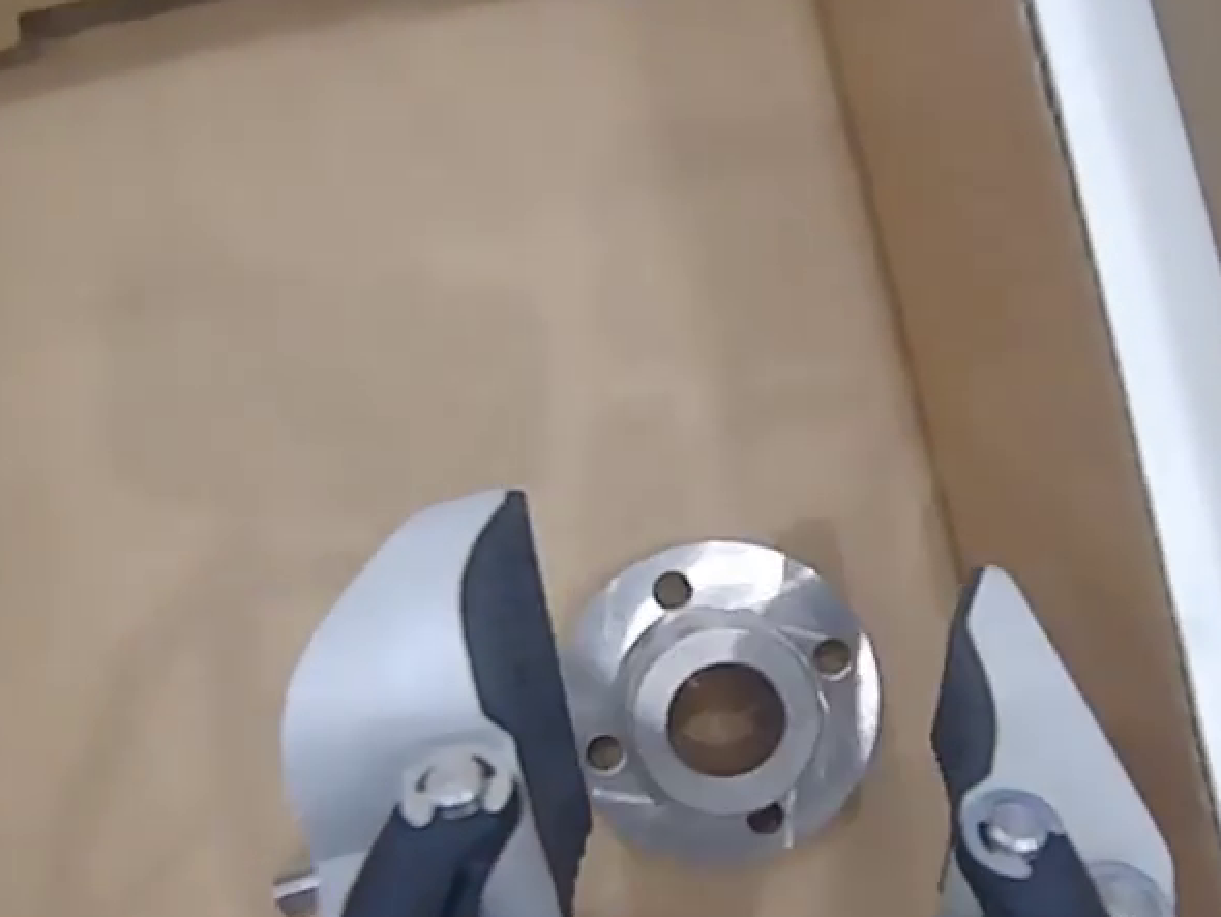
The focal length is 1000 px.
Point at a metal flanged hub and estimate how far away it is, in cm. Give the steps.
Location: (721, 671)
Endpoints: (694, 543), (761, 859)
Apparent span = √((761 - 694)² + (859 - 543)²) = 323 px
Actual span ≈ 5.3 cm
Distance = focal length × actual span / apparent span = 1000 × 5.3 / 323 = 16.4 cm
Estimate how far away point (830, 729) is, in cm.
15.8
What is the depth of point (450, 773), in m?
0.094
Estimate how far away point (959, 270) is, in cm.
14.4
